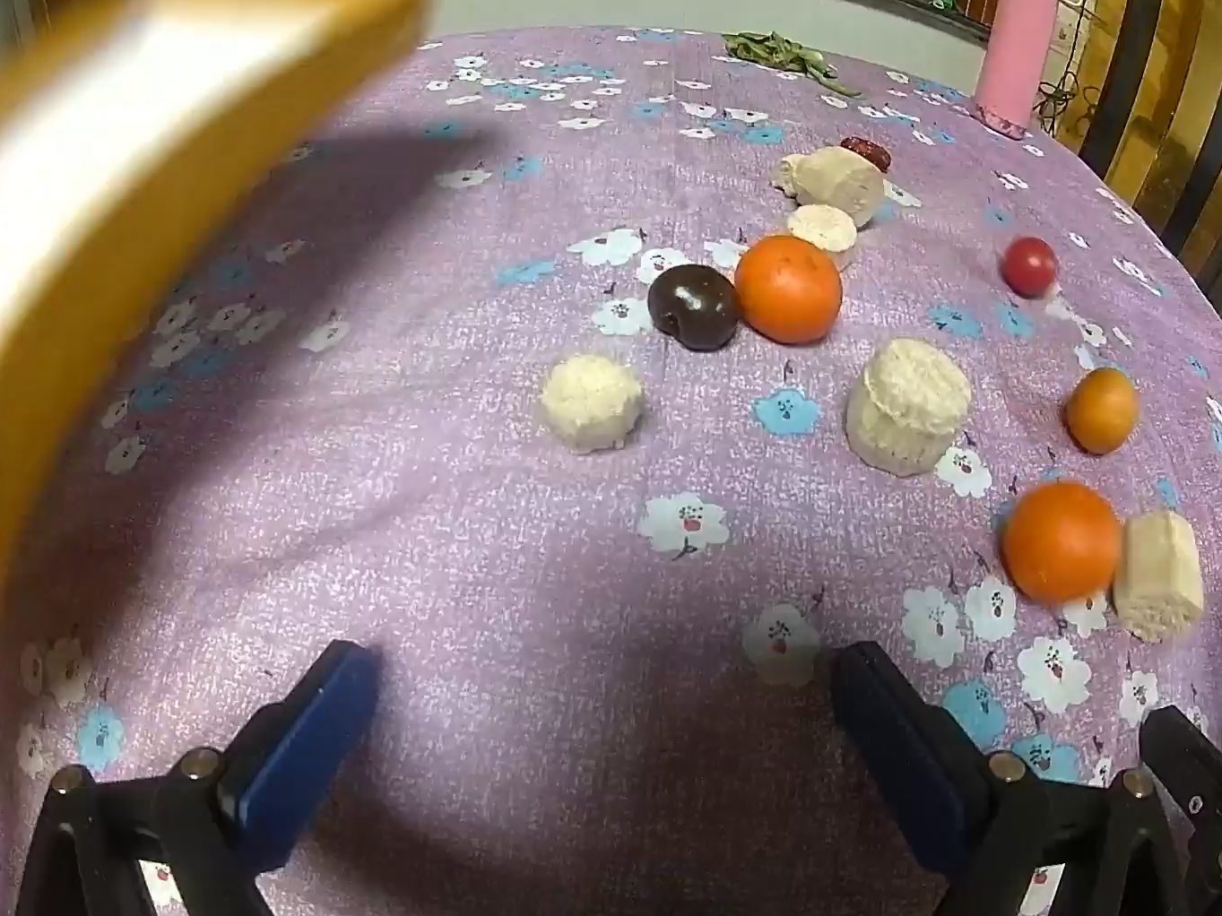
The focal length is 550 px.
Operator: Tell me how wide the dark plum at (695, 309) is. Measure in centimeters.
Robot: That'd be about 2.6 centimeters.
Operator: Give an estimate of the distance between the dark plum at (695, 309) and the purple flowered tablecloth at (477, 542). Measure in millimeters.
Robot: Close to 88 millimeters.
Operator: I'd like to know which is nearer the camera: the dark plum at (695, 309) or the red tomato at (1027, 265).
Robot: Closer: the dark plum
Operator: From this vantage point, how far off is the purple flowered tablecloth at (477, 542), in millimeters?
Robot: Roughly 125 millimeters.
